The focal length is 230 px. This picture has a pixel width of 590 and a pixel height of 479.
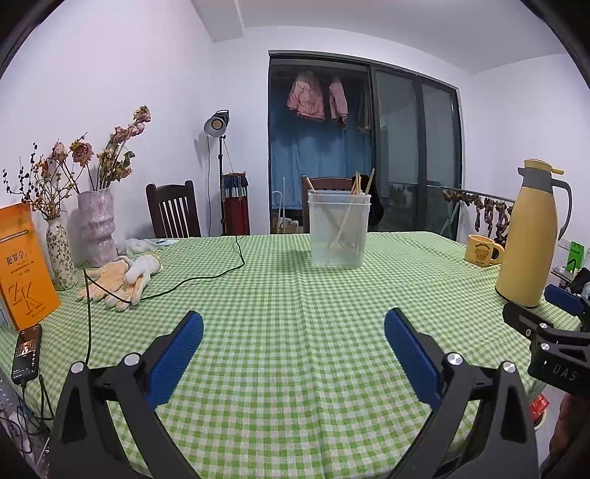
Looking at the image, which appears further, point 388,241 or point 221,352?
point 388,241

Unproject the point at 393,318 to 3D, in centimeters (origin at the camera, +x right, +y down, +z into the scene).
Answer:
(5.3, 3.6, 10.5)

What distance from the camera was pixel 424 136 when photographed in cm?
200.4

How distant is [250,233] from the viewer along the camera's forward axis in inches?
83.39

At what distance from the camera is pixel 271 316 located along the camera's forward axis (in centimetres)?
35.2

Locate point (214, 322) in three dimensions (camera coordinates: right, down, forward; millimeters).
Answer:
(-122, 116, 330)

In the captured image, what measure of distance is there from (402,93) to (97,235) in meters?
2.834

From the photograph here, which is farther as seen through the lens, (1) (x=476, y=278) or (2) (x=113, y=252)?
(2) (x=113, y=252)

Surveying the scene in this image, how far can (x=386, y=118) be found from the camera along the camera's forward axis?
6.472 ft

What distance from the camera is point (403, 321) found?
0.318 ft

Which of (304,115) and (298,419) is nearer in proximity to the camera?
(298,419)

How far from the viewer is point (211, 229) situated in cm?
194.6

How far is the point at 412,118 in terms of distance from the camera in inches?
76.91

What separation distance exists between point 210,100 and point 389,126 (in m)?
1.816

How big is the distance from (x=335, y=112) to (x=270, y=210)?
58.14 inches

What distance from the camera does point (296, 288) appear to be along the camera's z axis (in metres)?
0.442

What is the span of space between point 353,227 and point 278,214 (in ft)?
8.993

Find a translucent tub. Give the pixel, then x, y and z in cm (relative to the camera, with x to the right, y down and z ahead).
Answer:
[338,230], at (10.7, -4.3, 51.8)
